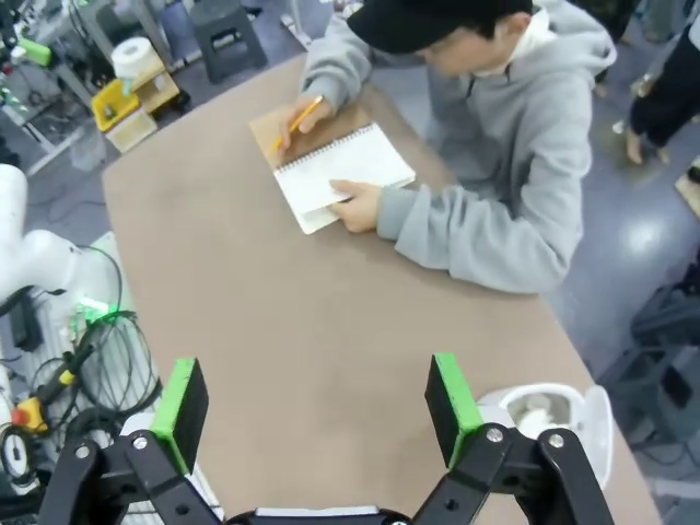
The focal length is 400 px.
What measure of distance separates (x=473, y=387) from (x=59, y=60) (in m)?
2.389

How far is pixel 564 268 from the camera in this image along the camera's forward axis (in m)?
0.529

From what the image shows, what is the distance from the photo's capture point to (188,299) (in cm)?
63.1

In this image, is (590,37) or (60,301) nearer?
(590,37)

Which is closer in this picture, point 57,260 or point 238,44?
point 57,260

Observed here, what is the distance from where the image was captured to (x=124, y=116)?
173.6 centimetres

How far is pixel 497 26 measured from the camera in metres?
0.385

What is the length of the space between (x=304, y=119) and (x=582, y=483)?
0.643 meters

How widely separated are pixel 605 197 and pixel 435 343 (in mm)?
1555

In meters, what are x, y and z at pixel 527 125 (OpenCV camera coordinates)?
(0.275, -0.228, 0.548)

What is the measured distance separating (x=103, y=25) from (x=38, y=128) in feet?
3.517

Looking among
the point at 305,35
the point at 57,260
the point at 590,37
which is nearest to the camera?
the point at 590,37

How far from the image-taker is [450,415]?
0.358ft

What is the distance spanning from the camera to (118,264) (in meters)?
0.822

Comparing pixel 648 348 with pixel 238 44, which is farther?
pixel 238 44

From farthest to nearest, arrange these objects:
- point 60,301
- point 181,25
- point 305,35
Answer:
point 181,25, point 305,35, point 60,301

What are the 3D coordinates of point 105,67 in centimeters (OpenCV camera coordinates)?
(-145.9, -121.9, 182.3)

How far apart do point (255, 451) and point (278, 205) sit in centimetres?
40.4

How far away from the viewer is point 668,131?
1394 mm

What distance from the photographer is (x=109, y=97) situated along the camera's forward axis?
1766 millimetres

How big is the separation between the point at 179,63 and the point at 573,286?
242.5 centimetres

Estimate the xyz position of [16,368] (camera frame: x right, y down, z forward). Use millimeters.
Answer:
(-860, 247, 741)

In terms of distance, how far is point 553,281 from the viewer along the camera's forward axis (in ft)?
1.766
